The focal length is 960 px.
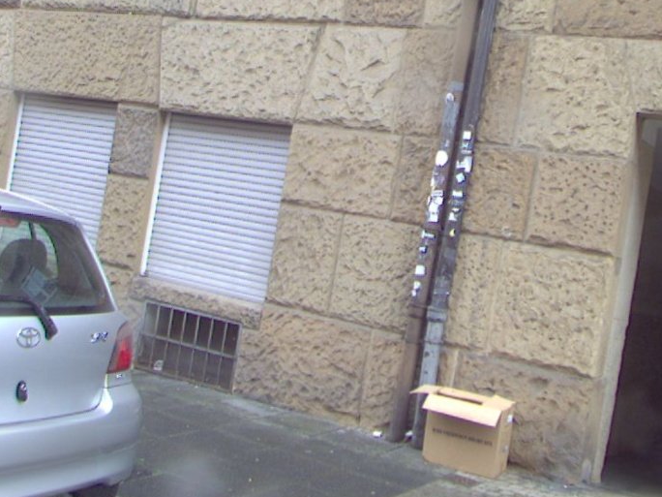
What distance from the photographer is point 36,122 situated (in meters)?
9.27

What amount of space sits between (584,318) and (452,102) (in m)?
1.68

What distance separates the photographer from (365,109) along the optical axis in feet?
23.5

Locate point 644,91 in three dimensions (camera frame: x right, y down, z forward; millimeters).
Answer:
(2028, -976, 6143)

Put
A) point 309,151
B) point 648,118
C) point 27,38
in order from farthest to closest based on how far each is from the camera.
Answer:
1. point 27,38
2. point 309,151
3. point 648,118

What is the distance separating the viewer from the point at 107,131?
8714mm

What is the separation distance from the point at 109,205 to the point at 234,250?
1356 millimetres

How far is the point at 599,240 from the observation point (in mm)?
6229

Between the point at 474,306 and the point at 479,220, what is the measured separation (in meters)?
0.58

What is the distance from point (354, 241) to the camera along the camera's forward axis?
23.5ft

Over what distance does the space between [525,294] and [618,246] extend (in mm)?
690

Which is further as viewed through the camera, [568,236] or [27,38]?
[27,38]

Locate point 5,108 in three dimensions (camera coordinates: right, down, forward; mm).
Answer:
(-3153, -1302, 9276)

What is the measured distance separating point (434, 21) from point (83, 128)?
3643 millimetres

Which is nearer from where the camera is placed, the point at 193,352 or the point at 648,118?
the point at 648,118

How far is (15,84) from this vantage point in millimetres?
9268

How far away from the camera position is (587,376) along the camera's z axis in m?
6.19

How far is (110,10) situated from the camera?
8619 millimetres

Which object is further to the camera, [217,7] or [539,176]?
[217,7]

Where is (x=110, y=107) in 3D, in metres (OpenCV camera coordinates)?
(-2.01, -1.24, 8.74)

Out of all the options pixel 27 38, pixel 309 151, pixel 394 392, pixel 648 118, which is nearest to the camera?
pixel 648 118

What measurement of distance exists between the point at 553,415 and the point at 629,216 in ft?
4.47

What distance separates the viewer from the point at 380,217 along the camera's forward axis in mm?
7076
